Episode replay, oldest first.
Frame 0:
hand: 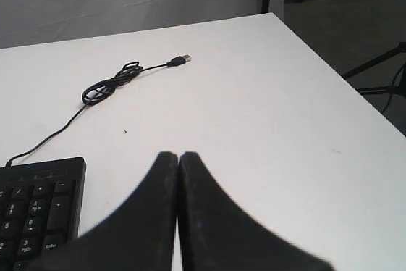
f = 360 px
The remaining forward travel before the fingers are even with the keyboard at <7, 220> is 12.8 centimeters.
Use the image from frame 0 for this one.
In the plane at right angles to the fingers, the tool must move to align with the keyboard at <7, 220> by 12.9 centimeters left and 11.3 centimeters down.
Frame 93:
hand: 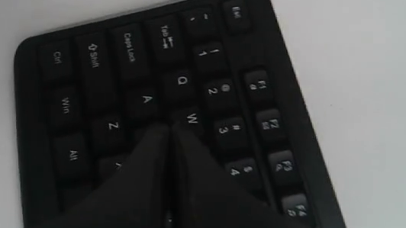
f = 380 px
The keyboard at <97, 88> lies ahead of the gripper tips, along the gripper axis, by 7.1 centimeters.
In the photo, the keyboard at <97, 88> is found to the left of the gripper.
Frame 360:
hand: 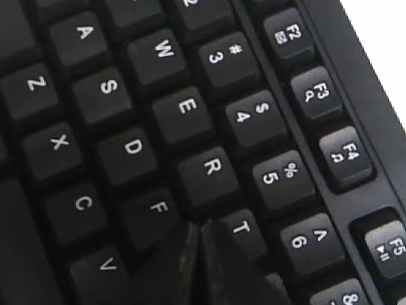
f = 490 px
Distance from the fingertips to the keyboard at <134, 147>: 4.4 centimeters.
